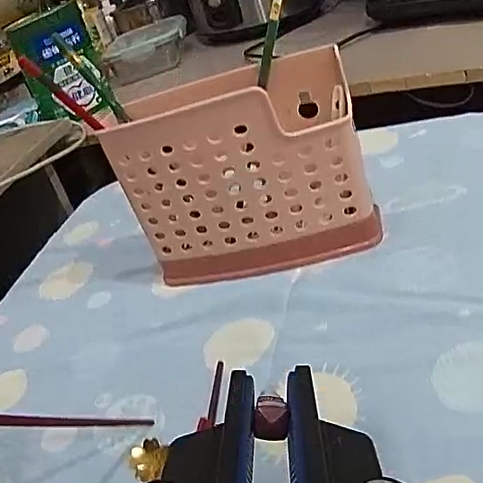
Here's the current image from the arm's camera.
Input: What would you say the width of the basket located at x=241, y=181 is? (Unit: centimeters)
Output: Something like 18.0 centimeters.
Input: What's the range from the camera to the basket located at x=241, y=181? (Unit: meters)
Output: Estimated at 0.398 meters.
